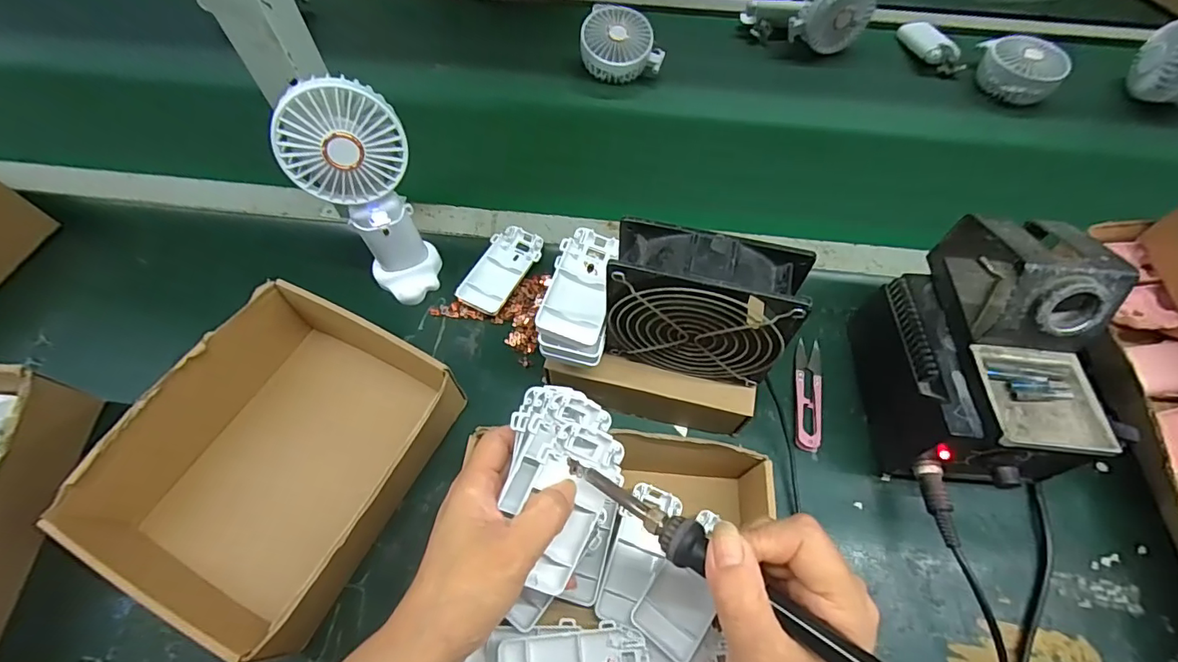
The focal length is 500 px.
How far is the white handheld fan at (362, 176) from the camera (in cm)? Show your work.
Edges: (279, 98), (439, 286)
Physical size ≈ 20.2 cm
Size in pixels = √((439 - 279)² + (286 - 98)²) = 247 px
Depth = focal length · physical size / size in pixels = 500 · 20.2 / 247 = 40.9 cm
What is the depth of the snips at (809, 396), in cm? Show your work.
Edges: (803, 339), (803, 451)
Physical size ≈ 9.6 cm
Size in pixels = 451 - 339 = 112 px
Depth = focal length · physical size / size in pixels = 500 · 9.6 / 112 = 42.9 cm
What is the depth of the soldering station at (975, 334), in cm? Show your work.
Edges: (847, 325), (1109, 325)
Physical size ≈ 19.3 cm
Size in pixels = 1109 - 847 = 262 px
Depth = focal length · physical size / size in pixels = 500 · 19.3 / 262 = 36.8 cm
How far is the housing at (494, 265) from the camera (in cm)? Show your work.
Edges: (527, 231), (474, 309)
Physical size ≈ 9.1 cm
Size in pixels = √((527 - 474)² + (309 - 231)²) = 94 px
Depth = focal length · physical size / size in pixels = 500 · 9.1 / 94 = 48.4 cm
